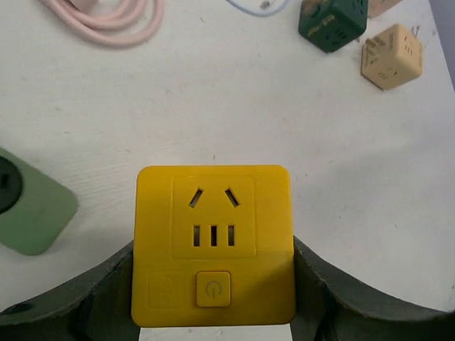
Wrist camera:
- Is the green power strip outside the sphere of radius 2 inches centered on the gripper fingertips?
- yes
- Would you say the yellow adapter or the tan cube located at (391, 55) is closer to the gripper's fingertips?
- the yellow adapter
